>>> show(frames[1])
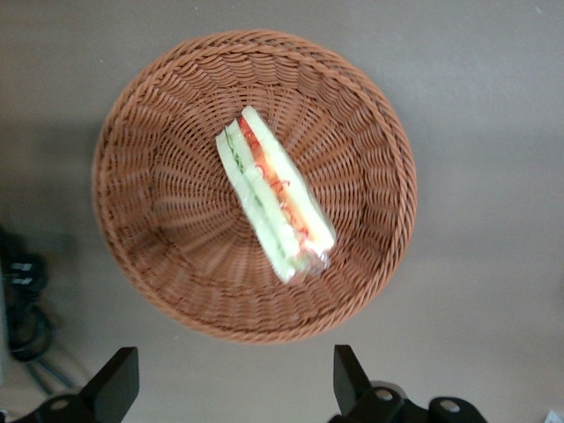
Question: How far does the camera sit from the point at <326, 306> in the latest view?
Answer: Around 350 mm.

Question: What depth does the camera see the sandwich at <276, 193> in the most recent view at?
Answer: Around 260 mm.

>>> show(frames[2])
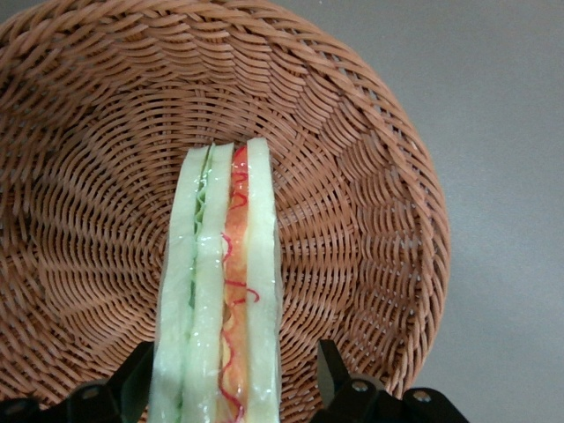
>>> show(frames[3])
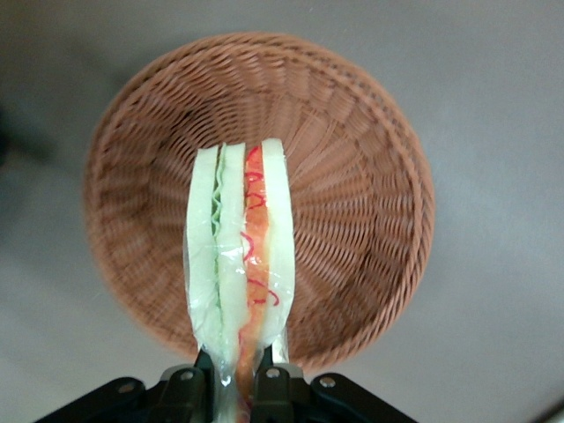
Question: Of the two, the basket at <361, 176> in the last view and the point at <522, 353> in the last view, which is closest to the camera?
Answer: The basket at <361, 176> in the last view.

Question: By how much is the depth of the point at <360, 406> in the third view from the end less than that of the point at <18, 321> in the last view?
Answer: 303 mm.

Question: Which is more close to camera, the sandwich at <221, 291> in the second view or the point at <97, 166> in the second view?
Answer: The sandwich at <221, 291> in the second view.

